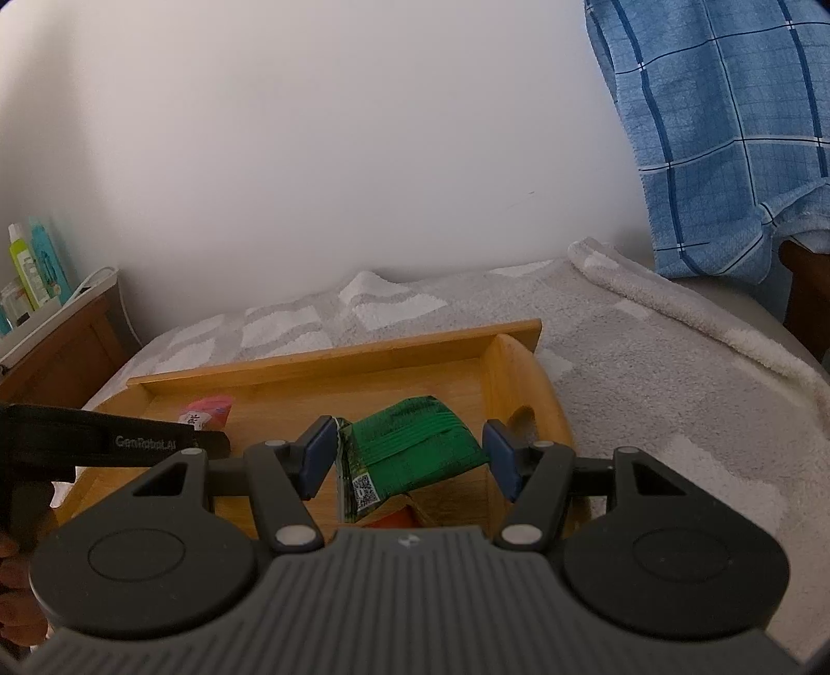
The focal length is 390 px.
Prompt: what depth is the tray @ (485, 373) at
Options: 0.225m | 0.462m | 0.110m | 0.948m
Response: 0.225m

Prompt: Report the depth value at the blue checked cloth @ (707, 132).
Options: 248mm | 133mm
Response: 248mm

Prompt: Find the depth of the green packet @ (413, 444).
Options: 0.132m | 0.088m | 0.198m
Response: 0.132m

